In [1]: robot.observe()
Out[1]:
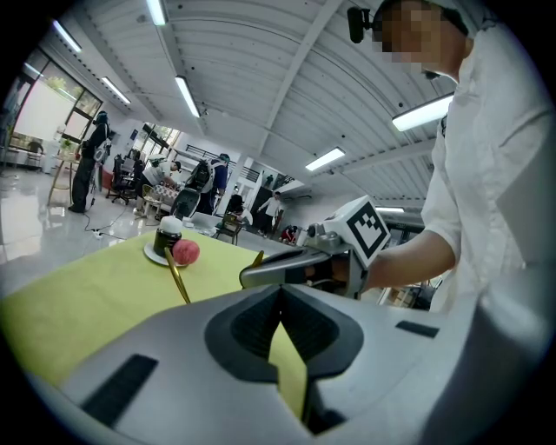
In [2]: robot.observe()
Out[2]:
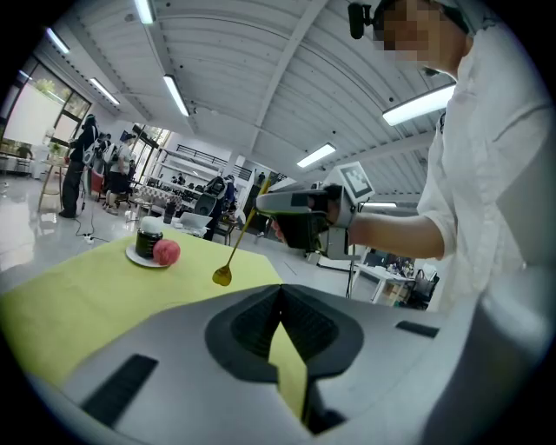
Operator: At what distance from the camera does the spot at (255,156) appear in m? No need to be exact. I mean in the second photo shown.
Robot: About 3.5 m.
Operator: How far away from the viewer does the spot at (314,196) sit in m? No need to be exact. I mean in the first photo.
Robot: About 4.4 m.
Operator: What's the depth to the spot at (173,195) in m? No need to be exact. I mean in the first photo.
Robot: About 2.2 m.
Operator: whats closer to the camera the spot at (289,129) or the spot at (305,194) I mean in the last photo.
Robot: The spot at (305,194).
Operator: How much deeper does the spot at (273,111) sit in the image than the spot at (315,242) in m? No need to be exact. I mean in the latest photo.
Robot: About 1.6 m.
